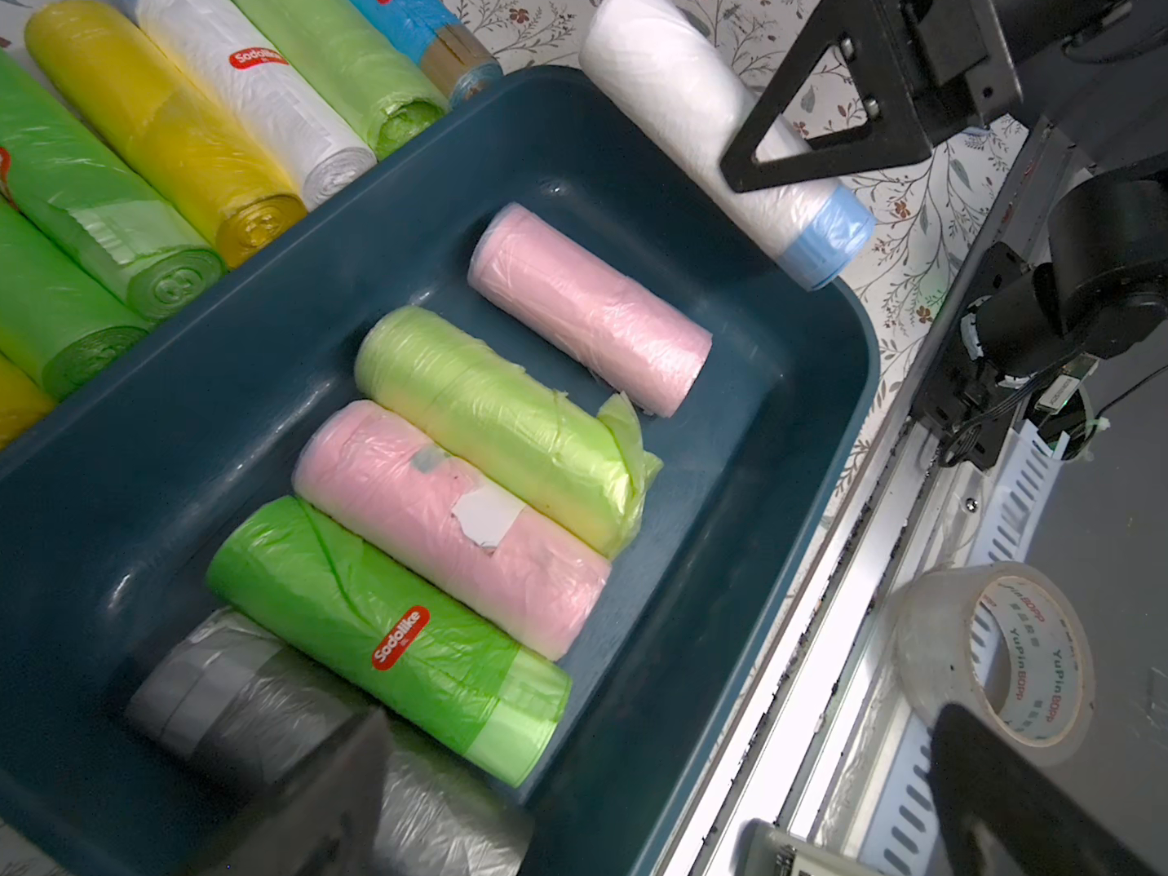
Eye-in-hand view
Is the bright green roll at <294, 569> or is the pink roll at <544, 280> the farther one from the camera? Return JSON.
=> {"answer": "pink roll"}
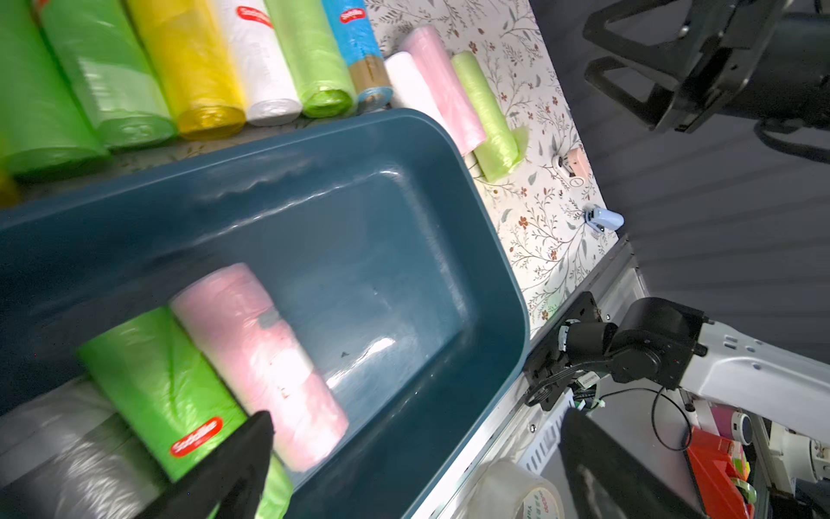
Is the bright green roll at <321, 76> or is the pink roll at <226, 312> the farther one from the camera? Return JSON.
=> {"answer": "bright green roll"}
